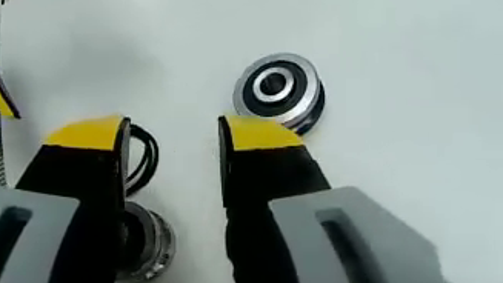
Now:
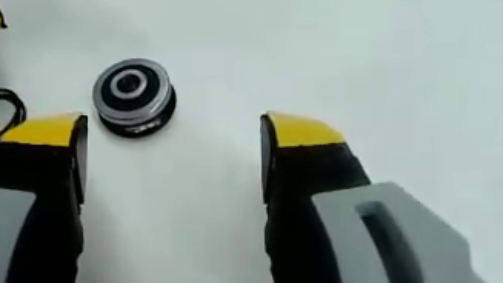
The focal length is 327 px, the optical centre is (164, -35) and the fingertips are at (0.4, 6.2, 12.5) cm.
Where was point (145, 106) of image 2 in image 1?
[295, 106]
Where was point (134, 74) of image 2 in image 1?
[278, 73]
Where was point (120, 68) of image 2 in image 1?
[258, 69]
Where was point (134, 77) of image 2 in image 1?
[279, 76]
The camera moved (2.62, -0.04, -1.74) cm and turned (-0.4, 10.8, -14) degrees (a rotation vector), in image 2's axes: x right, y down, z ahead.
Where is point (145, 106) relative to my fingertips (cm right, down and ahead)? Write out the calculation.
Same point in image 1: (295, 106)
Lens distortion: too large to triangulate
Estimated depth ≈ 14.8 cm
Right of the camera ≈ -0.9 cm
Down from the camera ≈ 6.9 cm
From the fingertips = (right, down, depth) - fingertips = (-0.9, 6.9, 14.8) - (0.4, 6.2, 12.5) = (-1.3, 0.7, 2.3) cm
Between the fingers? no
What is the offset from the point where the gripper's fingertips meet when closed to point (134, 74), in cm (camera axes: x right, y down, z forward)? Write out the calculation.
Same point in image 1: (278, 73)
Lens distortion: too large to triangulate
Estimated depth ≈ 16.4 cm
Right of the camera ≈ -1.6 cm
Down from the camera ≈ 5.7 cm
From the fingertips = (right, down, depth) - fingertips = (-1.6, 5.7, 16.4) - (0.4, 6.2, 12.5) = (-2.0, -0.5, 3.9) cm
Between the fingers? no
